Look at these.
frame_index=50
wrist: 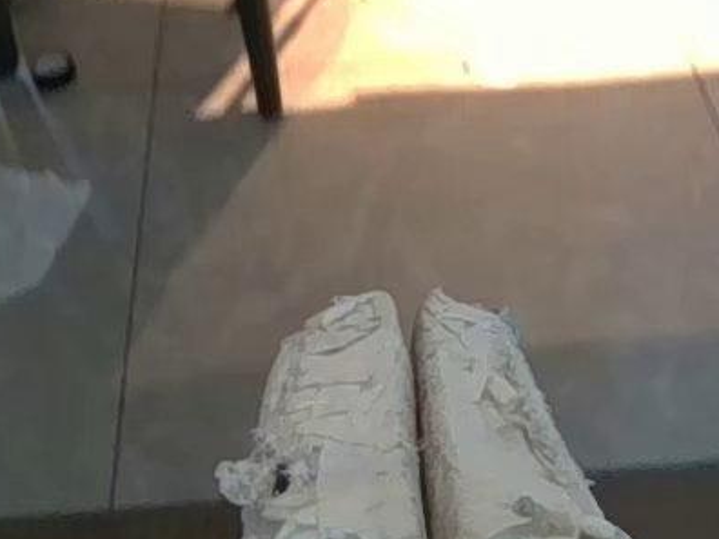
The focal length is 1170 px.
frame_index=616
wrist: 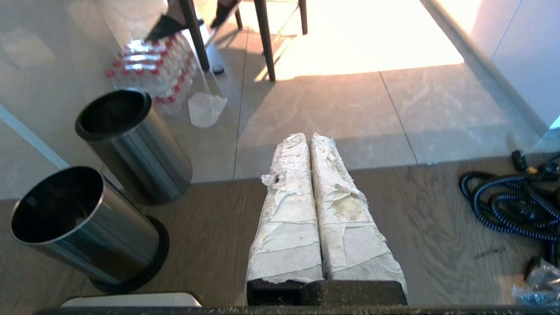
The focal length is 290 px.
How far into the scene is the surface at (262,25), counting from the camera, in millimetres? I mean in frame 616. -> 1109 mm.
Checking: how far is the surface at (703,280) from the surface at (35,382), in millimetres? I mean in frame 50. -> 625 mm.
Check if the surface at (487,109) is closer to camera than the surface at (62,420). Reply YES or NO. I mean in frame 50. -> NO.
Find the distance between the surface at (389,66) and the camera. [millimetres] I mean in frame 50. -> 1391 mm.
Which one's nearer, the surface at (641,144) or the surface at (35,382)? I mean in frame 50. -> The surface at (35,382).
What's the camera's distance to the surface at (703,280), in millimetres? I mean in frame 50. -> 1098 mm.
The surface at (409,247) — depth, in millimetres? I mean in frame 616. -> 763 mm.
